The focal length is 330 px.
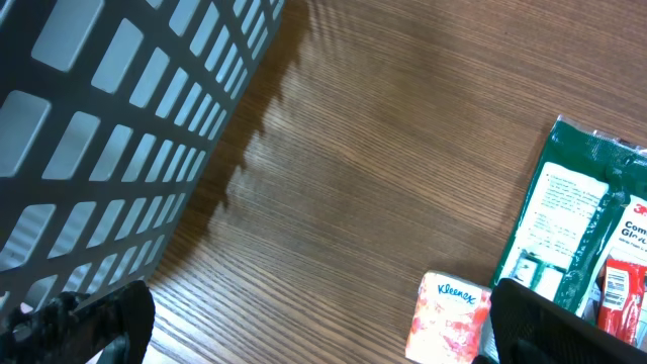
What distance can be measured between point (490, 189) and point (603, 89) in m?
0.14

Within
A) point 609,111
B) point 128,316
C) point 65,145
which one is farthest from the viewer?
point 609,111

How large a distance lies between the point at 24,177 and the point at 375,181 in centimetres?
24.0

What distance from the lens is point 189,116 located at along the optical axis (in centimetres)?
21.7

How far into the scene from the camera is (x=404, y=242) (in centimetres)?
29.6

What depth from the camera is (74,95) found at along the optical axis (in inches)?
4.76

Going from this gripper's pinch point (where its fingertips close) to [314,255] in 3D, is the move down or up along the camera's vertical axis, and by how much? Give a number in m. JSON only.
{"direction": "down", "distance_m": 0.032}

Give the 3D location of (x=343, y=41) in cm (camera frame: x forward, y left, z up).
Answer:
(31.0, -1.7, 13.3)

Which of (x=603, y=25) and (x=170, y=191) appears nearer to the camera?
(x=170, y=191)

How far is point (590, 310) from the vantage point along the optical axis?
0.27m

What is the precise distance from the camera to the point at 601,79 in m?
0.30

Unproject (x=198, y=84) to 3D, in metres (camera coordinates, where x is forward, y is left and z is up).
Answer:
(0.206, 0.080, 0.062)

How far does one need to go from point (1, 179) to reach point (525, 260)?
0.34 meters

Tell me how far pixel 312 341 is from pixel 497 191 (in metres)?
0.21

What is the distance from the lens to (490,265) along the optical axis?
11.48 inches

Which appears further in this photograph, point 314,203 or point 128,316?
point 314,203

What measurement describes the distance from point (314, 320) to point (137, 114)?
0.733 ft

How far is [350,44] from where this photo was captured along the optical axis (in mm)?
310

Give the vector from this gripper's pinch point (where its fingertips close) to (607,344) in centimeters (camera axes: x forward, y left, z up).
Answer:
(-3.6, -5.3, 0.4)

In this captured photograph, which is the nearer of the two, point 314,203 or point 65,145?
point 65,145

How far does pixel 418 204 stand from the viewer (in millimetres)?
298

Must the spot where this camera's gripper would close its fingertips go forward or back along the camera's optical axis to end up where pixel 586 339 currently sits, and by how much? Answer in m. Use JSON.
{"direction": "back", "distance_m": 0.033}

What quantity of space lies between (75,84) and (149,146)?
70 mm

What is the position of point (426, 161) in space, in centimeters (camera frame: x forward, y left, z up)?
(30.0, -9.2, 2.0)

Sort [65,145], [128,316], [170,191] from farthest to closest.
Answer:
[170,191], [65,145], [128,316]

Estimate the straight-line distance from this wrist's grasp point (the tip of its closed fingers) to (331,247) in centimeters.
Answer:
20.6

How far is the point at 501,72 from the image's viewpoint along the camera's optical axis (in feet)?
0.99
